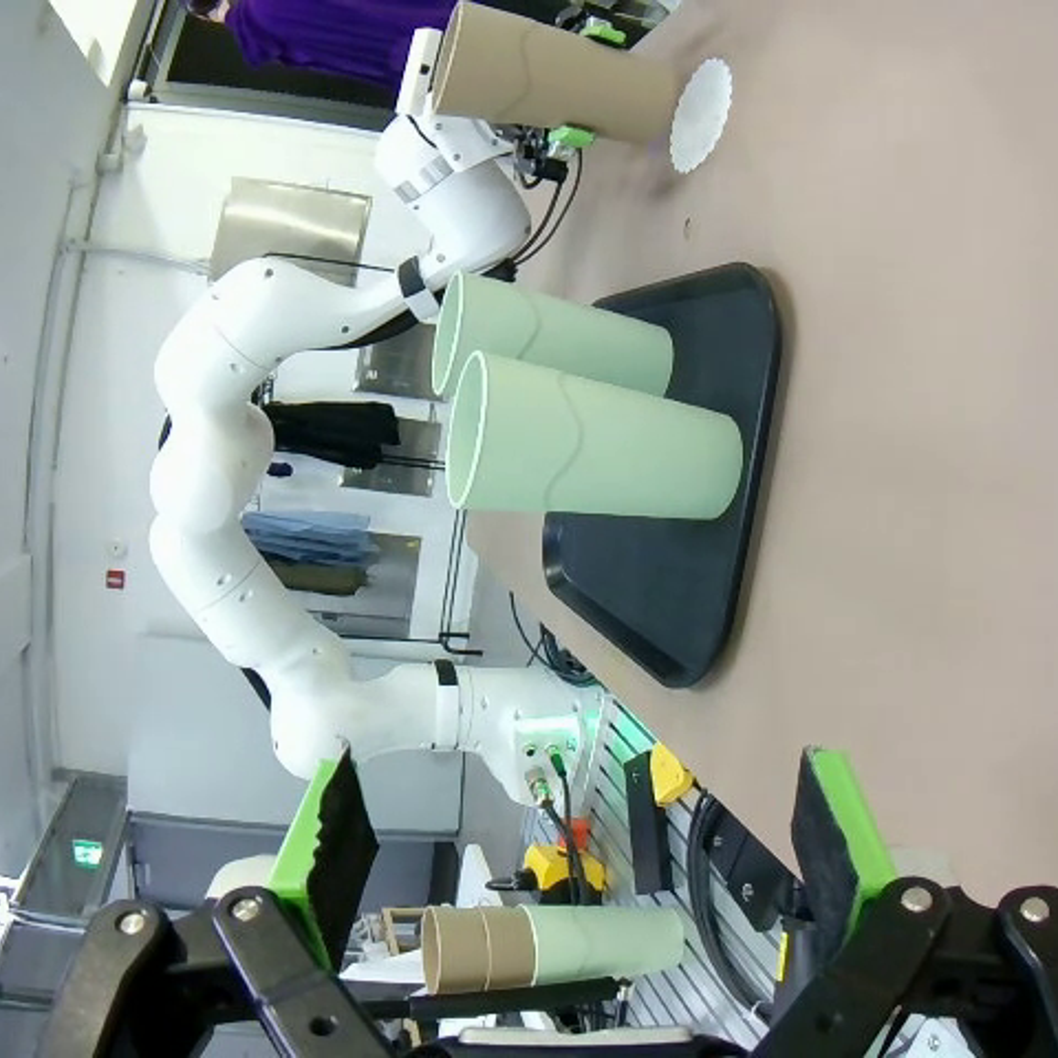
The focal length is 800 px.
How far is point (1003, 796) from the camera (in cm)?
25.6
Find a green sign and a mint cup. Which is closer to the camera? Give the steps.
Green sign: at (87, 849), depth ≈ 373.7 cm
Mint cup: at (494, 318), depth ≈ 48.9 cm
Depths: 48.9 < 373.7
Closer: mint cup
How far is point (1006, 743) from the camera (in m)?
0.259
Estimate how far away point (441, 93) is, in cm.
46.2
